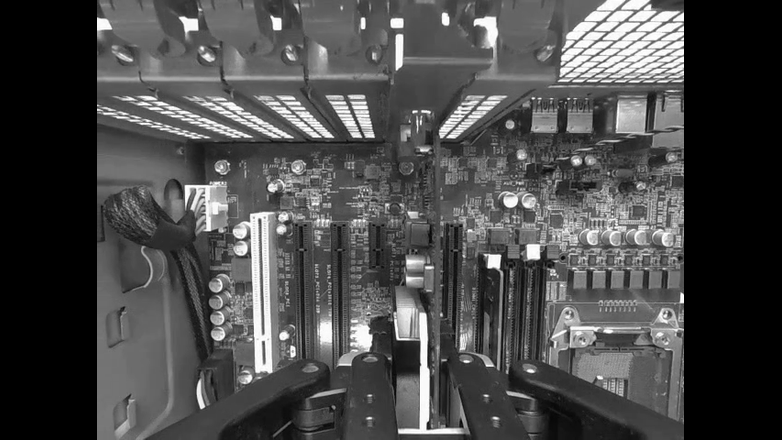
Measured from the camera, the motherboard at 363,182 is 0.196 m away.
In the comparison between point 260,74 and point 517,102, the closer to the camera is point 260,74.
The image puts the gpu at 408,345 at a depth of 0.119 m.
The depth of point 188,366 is 0.191 m.
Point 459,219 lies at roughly 0.197 m from the camera.
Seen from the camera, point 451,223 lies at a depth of 0.194 m.
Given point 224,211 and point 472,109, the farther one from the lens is point 224,211.
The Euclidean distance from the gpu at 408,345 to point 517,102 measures 0.084 m.
